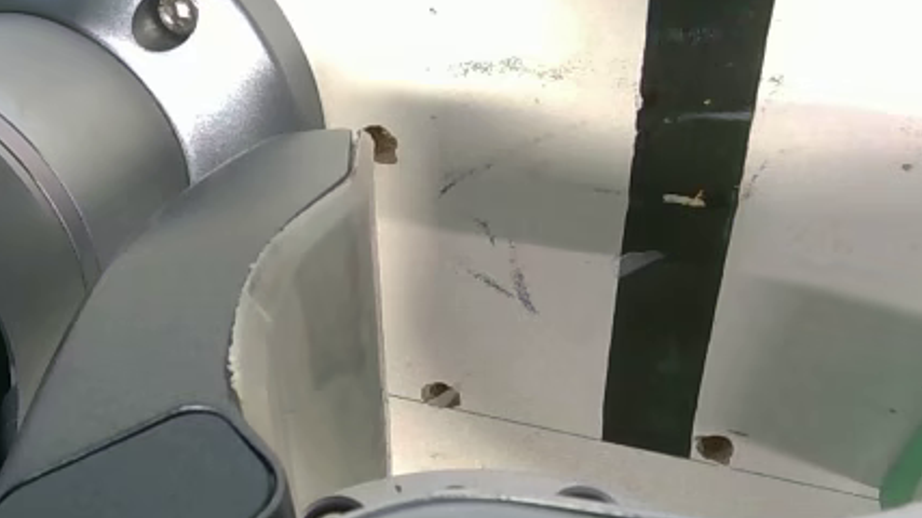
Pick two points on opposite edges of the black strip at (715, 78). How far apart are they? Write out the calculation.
Physical span ≈ 2.1 cm
Opposite edges: (642, 65), (759, 87)
Span in pixels = √((759 - 642)² + (87 - 65)²) = 119 px
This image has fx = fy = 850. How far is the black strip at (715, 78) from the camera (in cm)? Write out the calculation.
Distance = focal length × physical span / span in pixels = 850 × 2.1 / 119 = 15.0 cm
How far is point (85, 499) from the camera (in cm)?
6.8
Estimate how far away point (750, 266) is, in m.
0.168
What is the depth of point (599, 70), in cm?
15.8
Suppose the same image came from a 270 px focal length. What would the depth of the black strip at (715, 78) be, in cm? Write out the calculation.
Distance = focal length × physical span / span in pixels = 270 × 2.1 / 119 = 4.8 cm
